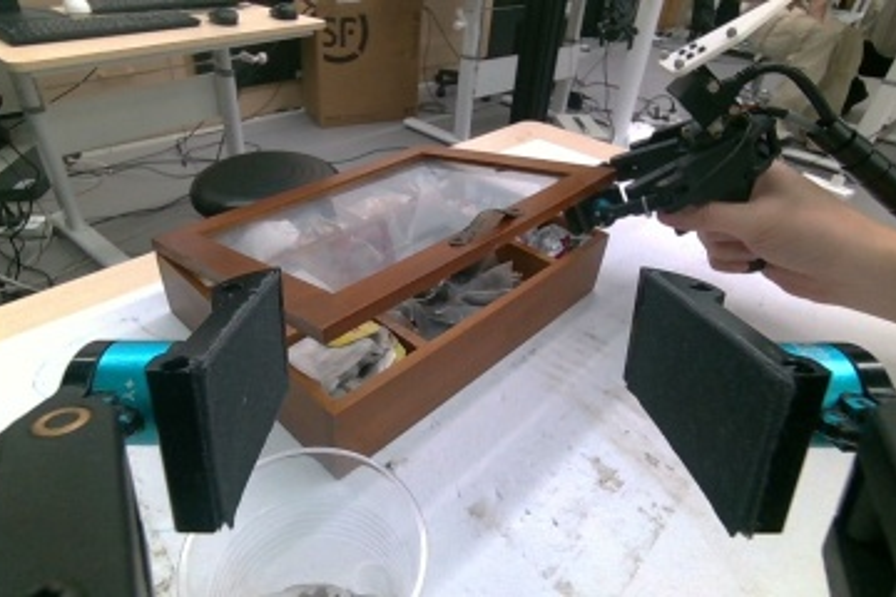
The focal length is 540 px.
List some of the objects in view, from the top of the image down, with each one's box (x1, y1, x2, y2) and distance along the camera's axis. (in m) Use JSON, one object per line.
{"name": "cardboard box", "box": [301, 0, 423, 127], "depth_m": 2.647}
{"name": "white desk", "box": [403, 0, 585, 144], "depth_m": 2.491}
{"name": "brown wooden box", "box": [154, 147, 612, 455], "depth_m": 0.327}
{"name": "black round stool", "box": [189, 152, 336, 216], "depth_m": 1.101}

